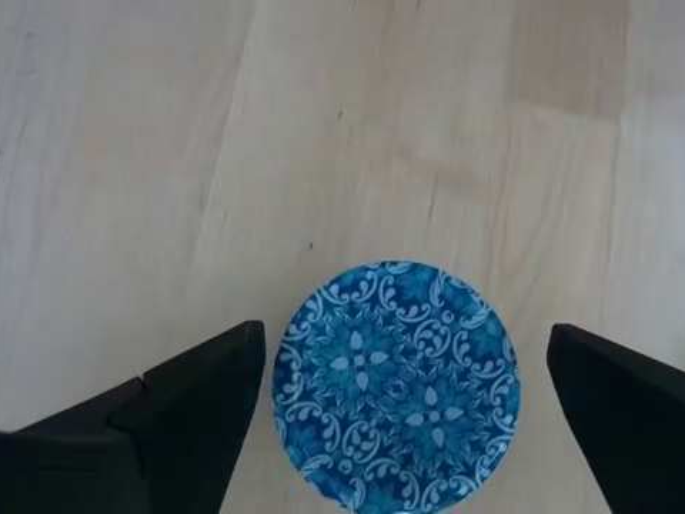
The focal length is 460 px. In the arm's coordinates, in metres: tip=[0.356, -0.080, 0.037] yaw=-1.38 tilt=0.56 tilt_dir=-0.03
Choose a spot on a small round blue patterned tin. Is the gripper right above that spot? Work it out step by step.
Small round blue patterned tin: pixel (397, 373)
Spot straight below the gripper: (401, 342)
Offset right in the picture ~ 0.000 m
Offset up in the picture ~ -0.007 m
Picture right, in the arm's axes = (cos(yaw), sin(yaw)) = (cos(-1.38), sin(-1.38)) = (0.190, -0.982)
Picture up, in the arm's axes = (-sin(yaw), cos(yaw)) = (0.982, 0.190)
Move = offset right * picture right + offset up * picture up = 0.000 * (0.190, -0.982) + (-0.007) * (0.982, 0.190) = (-0.007, -0.001) m
New position = tip + move = (0.356, -0.080) + (-0.007, -0.001) = (0.349, -0.081) m
Length of the move = sqrt((-0.007)**2 + (-0.001)**2) = 0.007 m
Lined up (within 0.02 m)? 0.007 < 0.02, so yes
